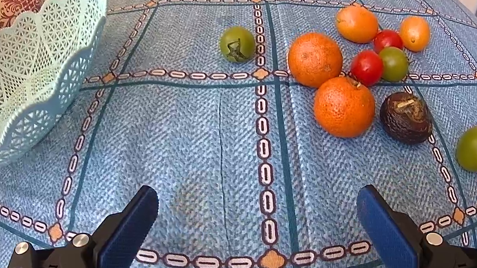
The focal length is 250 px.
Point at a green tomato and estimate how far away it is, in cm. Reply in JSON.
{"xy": [237, 44], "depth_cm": 17.6}
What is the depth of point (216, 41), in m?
0.212
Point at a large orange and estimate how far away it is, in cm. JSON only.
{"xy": [343, 103], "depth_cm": 13.2}
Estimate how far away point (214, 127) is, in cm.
15.4
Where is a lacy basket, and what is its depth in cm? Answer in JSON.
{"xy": [51, 59], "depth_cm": 18.8}
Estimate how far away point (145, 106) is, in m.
0.160
